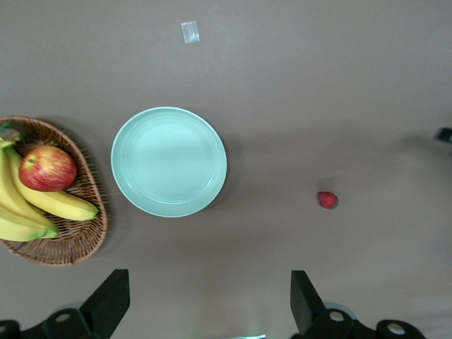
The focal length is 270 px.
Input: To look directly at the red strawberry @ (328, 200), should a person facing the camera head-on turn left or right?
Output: Left
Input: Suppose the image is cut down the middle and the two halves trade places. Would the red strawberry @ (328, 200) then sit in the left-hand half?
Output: Yes
